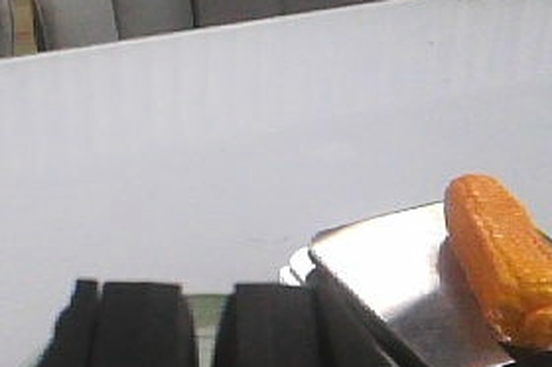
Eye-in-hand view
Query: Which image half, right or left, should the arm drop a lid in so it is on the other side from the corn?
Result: left
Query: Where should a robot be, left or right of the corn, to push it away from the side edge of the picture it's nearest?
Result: right
